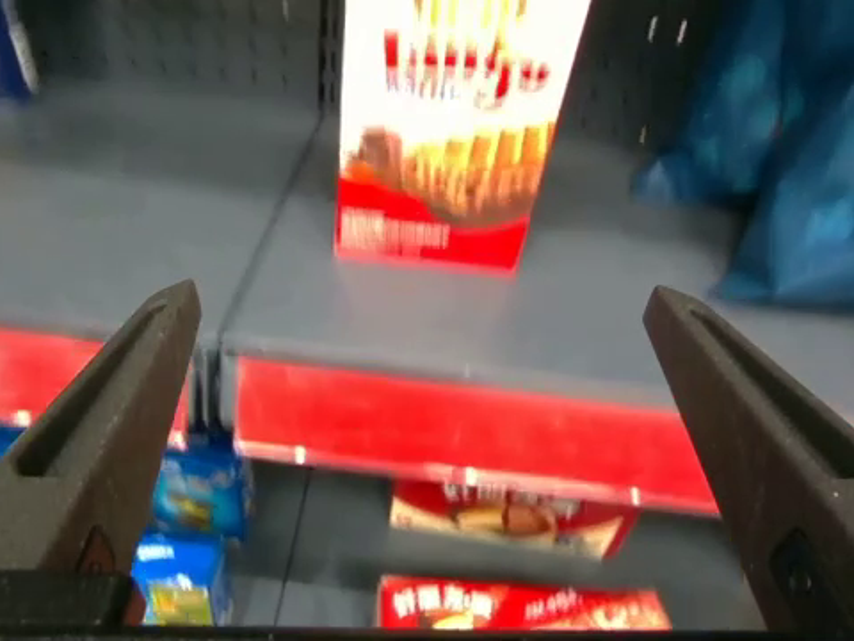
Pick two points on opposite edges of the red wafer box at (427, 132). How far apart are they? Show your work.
True size ~ 10.8 cm
Opposite edges: (341, 129), (554, 137)
Apparent size = sqrt((554 - 341)**2 + (137 - 129)**2) = 213 px
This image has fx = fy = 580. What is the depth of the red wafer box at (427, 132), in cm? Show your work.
Depth = focal length * true size / apparent size = 580 * 10.8 / 213 = 29.4 cm
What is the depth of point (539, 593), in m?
0.52
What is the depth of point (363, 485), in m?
0.71
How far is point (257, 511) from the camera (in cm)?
67.1
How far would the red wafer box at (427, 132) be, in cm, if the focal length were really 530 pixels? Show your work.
Depth = focal length * true size / apparent size = 530 * 10.8 / 213 = 26.9 cm
